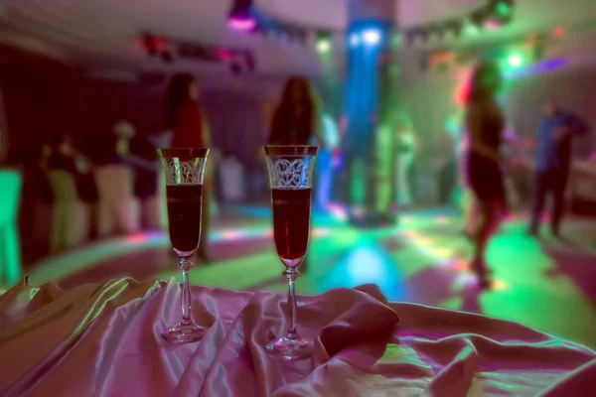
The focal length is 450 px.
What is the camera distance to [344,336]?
692 millimetres

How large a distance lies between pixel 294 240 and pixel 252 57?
8.22 m

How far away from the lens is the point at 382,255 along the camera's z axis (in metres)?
4.05

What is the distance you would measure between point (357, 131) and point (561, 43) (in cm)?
449

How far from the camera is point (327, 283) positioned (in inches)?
123

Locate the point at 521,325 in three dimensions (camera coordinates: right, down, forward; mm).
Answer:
(369, 209, 744)

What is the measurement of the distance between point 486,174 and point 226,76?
8.29 meters

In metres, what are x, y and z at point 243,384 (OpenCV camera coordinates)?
(-0.07, 0.25, 0.61)

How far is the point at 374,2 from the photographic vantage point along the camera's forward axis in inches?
193

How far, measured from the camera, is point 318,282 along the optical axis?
3162 millimetres

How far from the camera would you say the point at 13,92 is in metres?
7.97

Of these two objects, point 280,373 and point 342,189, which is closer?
point 280,373

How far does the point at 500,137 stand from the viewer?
2768mm

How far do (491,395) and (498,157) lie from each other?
242 cm

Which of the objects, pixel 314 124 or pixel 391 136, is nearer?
pixel 314 124

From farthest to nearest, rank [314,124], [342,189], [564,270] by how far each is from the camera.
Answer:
1. [342,189]
2. [564,270]
3. [314,124]

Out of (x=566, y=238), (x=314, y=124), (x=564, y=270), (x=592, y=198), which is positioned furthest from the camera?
(x=592, y=198)

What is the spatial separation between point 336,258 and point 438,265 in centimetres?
84

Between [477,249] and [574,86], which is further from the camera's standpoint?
[574,86]

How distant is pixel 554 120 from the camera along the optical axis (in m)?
4.51

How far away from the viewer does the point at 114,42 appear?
7.27 m

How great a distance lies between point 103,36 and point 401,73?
6.34m

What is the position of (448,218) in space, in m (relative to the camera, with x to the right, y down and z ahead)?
(2.18, 0.30, 6.54)
